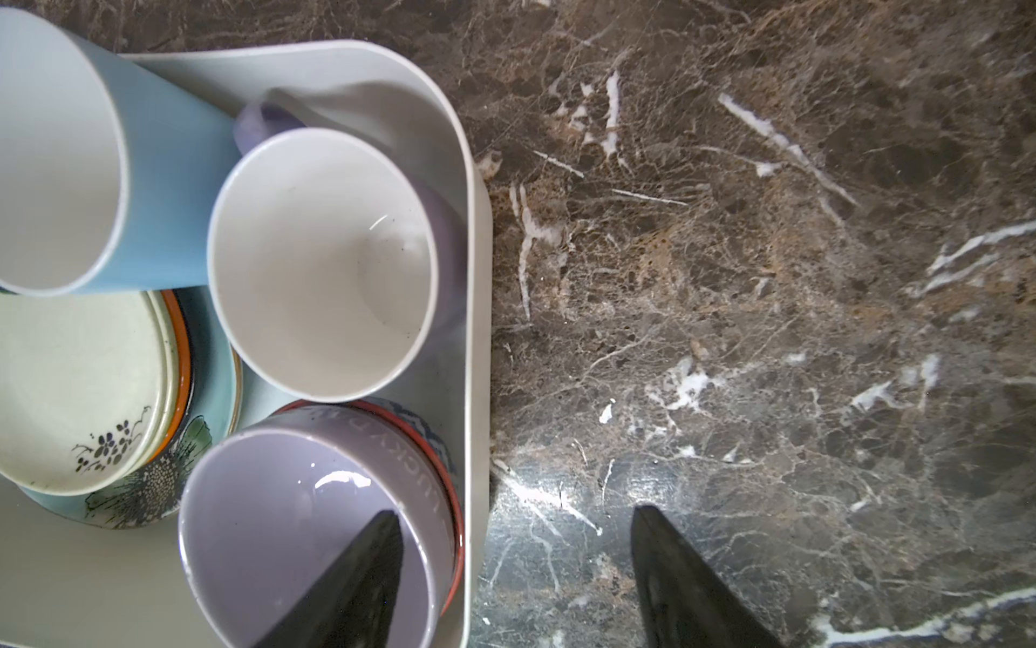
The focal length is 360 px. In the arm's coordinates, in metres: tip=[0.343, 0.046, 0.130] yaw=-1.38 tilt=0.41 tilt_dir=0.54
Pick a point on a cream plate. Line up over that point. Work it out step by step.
Cream plate: pixel (99, 372)
Going straight down, the gripper lands at: (543, 396)
Offset right in the picture ≈ -0.257 m
Offset up in the picture ≈ 0.015 m
Picture right, in the arm's axes = (cos(yaw), sin(yaw)) = (cos(-1.38), sin(-1.38)) = (0.190, -0.982)
Picture up, in the arm's axes = (-sin(yaw), cos(yaw)) = (0.982, 0.190)
Move = offset right × picture right + offset up × picture up = -0.257 × (0.190, -0.982) + 0.015 × (0.982, 0.190) = (-0.034, 0.255) m
New position = tip + move = (0.343, 0.046) + (-0.034, 0.255) = (0.309, 0.301) m
Length of the move = √((-0.034)² + 0.255²) = 0.257 m
Already lined up (within 0.02 m)? 0.257 ≥ 0.02, so no
